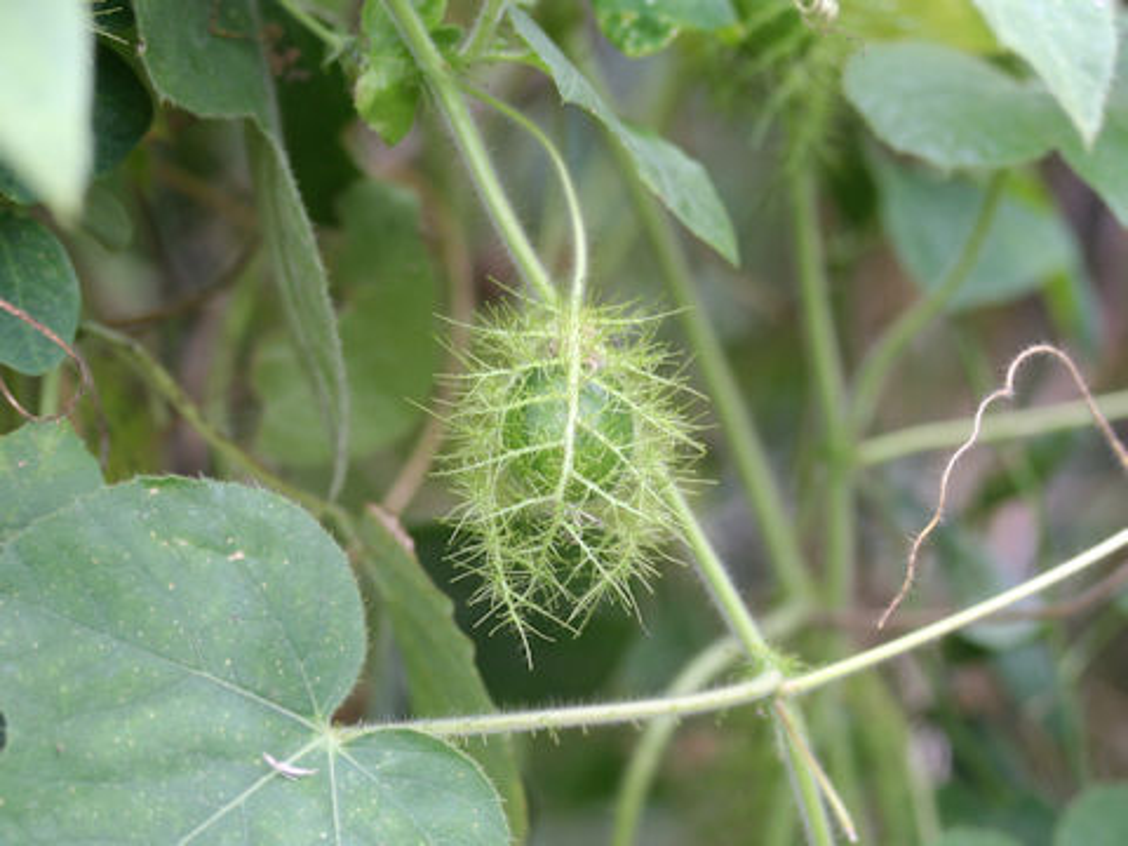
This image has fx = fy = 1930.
sensor-to-lobed leaf at <642, 149> distance	22.5 centimeters
the lobed leaf at <642, 149> distance from the green unripe fruit at <553, 428>	3.7 centimeters
the green leaf at <304, 292> distance from viewpoint	23.0 centimeters
camera-to-green spiky fruit at <565, 461> distance	20.8 centimeters
